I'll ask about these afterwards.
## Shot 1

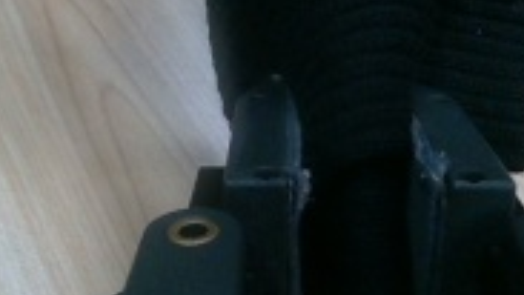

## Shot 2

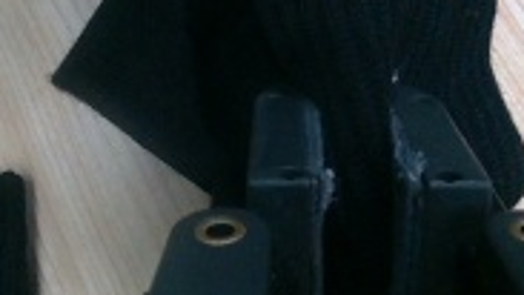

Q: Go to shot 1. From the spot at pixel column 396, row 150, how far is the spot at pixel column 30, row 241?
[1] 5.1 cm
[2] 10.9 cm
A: 2
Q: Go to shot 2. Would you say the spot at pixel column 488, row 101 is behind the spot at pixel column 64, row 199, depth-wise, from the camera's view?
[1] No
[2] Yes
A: 1
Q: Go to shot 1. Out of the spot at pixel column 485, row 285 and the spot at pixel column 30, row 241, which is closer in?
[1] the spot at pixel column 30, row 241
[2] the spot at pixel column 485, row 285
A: 2
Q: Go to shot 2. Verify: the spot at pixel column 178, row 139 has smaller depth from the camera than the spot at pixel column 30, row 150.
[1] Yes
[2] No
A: 1
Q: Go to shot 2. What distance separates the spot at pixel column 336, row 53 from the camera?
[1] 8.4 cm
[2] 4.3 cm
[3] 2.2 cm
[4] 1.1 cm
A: 1
